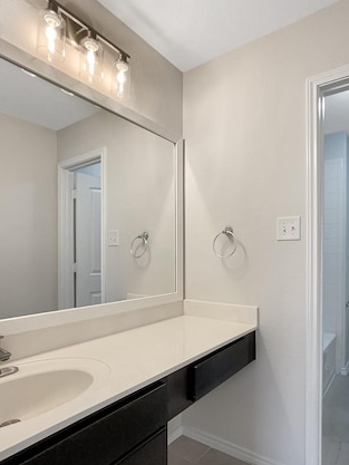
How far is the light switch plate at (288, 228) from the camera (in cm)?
146.9
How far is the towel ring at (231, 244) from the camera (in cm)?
167.9
